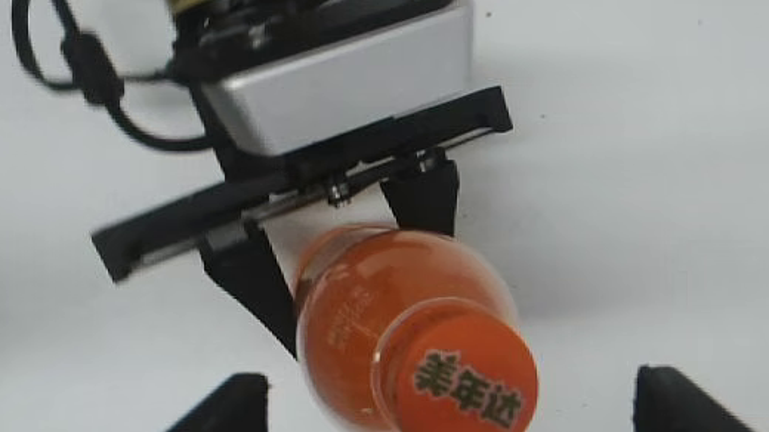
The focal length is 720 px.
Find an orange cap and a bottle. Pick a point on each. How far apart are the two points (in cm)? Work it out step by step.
Orange cap: pixel (466, 382), depth ≈ 13.9 cm
Bottle: pixel (413, 354), depth ≈ 13.8 cm
Offset across the image ≈ 1.2 cm
Depth offset = 13.9 - 13.8 = 0.1 cm
Straight-line distance = √(offset across the image² + depth offset²) = √(1.2² + 0.1²) = 1.2 cm
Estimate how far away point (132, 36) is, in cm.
33.7
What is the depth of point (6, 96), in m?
0.330
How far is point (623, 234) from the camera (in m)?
0.397
